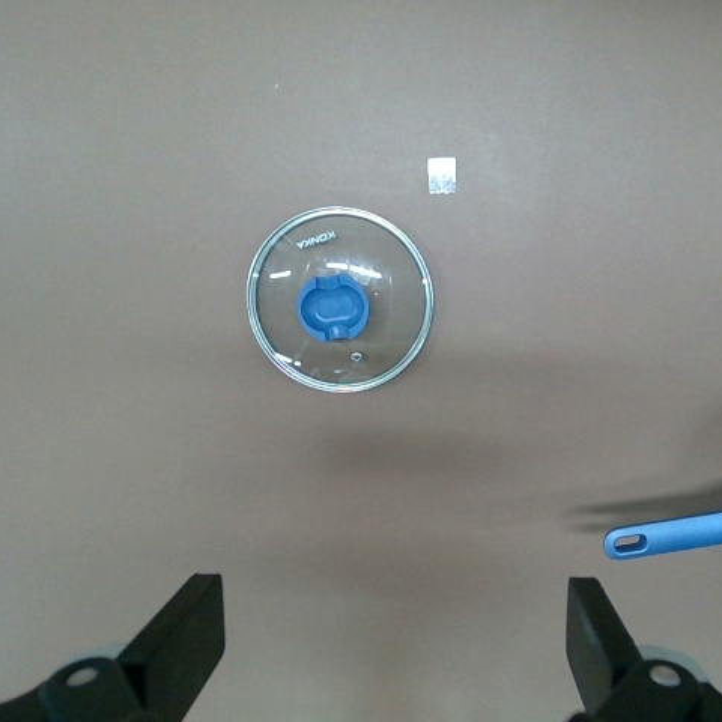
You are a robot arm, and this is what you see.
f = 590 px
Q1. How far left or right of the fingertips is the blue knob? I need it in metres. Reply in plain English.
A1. That's 0.078 meters to the left.

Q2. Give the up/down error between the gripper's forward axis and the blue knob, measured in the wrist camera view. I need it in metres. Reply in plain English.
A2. Roughly 0.086 meters up.

